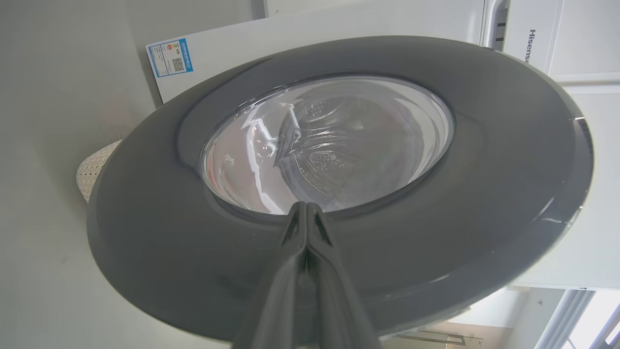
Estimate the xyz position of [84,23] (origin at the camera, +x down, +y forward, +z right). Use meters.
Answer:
(-0.337, 0.442, -0.464)

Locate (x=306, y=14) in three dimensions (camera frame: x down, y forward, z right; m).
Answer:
(-0.303, 0.401, -0.009)

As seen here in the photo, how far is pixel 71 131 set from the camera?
0.416 m

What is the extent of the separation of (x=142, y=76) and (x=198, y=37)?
0.232m

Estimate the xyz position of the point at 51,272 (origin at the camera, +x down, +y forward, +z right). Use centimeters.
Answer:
(13.8, 36.5, -43.2)

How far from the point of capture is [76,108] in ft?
1.395

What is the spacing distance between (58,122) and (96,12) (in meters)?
0.270

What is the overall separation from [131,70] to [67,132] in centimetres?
22.0

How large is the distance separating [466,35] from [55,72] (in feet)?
2.363

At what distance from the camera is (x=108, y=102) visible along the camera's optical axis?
1.605ft

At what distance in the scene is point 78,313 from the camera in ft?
1.301

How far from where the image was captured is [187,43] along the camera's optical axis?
17.63 inches

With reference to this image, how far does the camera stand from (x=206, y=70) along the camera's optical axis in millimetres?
463

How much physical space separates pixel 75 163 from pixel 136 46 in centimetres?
32.6

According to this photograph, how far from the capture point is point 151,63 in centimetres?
47.8

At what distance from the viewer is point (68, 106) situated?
0.411m

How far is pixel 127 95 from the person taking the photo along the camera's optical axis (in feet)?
1.740

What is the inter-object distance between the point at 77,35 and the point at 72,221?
365 mm
